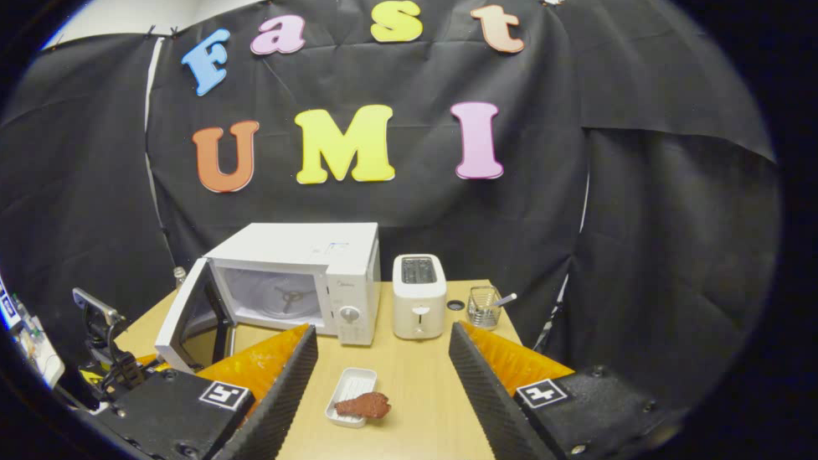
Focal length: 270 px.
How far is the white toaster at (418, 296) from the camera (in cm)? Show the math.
Real span ≈ 11.7 cm
Edge pixels: (393, 296), (445, 296)
Span in the image = 445 - 393 = 52 px
Distance = focal length · real span / span in the image = 270 · 11.7 / 52 = 60.8 cm
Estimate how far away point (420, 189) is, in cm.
91.7
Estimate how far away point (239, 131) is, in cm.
90.3
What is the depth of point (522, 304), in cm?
100.8
